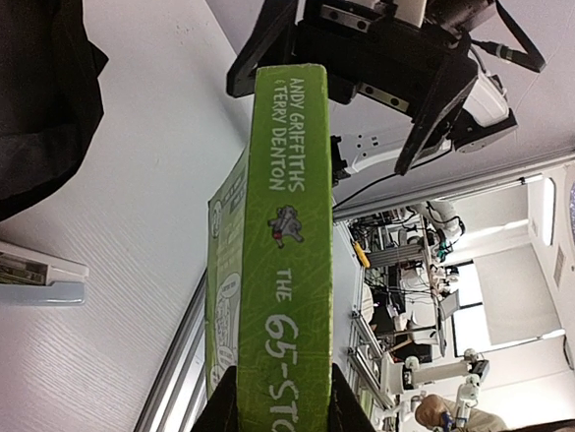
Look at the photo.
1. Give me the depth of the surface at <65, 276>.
237 mm
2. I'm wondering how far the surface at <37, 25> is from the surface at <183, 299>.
358 mm
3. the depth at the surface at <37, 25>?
237 mm
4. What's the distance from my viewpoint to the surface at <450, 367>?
959 mm
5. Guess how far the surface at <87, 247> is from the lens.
289 mm
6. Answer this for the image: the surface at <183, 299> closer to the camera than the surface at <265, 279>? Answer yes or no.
No
